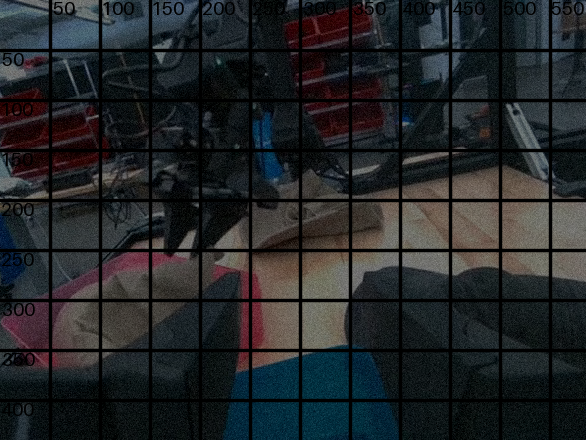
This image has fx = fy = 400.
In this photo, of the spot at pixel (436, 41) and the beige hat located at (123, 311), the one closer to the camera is the beige hat located at (123, 311).
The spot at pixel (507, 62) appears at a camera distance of 27 inches.
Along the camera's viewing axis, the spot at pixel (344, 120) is 144 inches out.
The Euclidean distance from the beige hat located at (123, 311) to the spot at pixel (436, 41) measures 152 inches.
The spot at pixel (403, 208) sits 26 inches from the camera.
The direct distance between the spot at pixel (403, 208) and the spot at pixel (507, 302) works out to 14 inches.
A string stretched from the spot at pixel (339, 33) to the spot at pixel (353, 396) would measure 148 inches.
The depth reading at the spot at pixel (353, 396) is 11 inches.
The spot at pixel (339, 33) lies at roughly 140 inches from the camera.
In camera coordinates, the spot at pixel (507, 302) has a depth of 12 inches.
